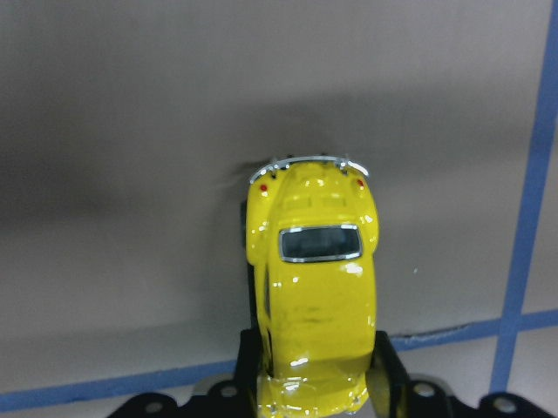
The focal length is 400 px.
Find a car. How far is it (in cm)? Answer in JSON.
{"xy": [312, 230], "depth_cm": 12.9}
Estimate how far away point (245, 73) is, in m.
0.137
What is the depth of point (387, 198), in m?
0.161
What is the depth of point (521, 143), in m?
0.160
